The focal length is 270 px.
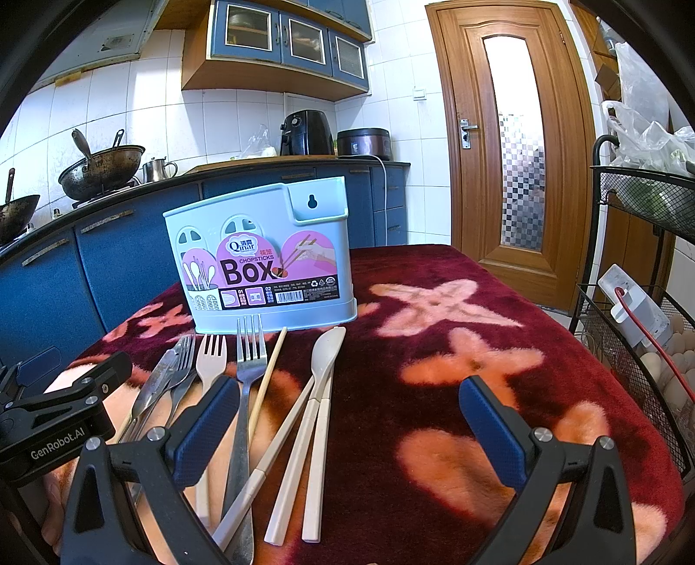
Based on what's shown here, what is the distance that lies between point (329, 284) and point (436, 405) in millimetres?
149

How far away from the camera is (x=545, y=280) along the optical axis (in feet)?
3.979

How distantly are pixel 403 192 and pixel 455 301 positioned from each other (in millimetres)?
1413

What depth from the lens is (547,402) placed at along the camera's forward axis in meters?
0.125

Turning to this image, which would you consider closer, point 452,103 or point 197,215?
point 197,215

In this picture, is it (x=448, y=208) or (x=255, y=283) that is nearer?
(x=255, y=283)

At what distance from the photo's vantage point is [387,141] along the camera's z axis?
1.314 metres

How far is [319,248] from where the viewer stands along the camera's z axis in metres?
0.234

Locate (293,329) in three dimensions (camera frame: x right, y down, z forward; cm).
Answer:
(-5.5, 2.8, 26.2)

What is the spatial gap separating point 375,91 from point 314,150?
762mm

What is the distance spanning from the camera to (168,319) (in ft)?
1.018

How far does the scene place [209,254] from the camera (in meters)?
0.230

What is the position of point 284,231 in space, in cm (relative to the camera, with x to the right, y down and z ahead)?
(-5.6, -6.2, 22.4)

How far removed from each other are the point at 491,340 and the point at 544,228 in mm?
1402

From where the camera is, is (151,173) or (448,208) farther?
(448,208)

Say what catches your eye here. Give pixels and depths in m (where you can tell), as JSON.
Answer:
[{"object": "wooden chopstick", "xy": [266, 381], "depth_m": 0.175}, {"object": "pale blue utensil holder", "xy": [265, 257], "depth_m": 0.229}, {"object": "wooden door", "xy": [513, 152], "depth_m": 1.056}, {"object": "red floral blanket", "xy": [456, 348], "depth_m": 0.192}, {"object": "black wire rack", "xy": [610, 353]}]

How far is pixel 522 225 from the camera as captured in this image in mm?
1206

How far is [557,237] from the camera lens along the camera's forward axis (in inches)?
42.63
